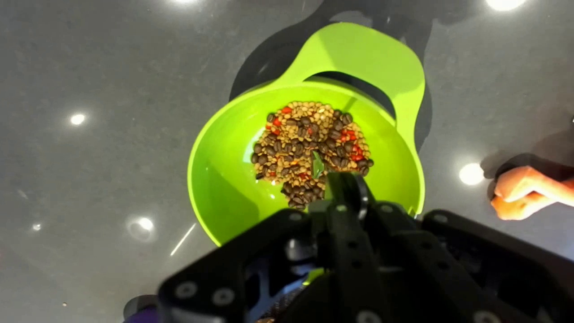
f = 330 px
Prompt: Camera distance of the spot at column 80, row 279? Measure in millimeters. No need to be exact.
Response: 512 mm

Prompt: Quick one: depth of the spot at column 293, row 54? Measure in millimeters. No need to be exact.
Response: 300 mm

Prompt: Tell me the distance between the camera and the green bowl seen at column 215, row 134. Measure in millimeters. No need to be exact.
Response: 288 mm

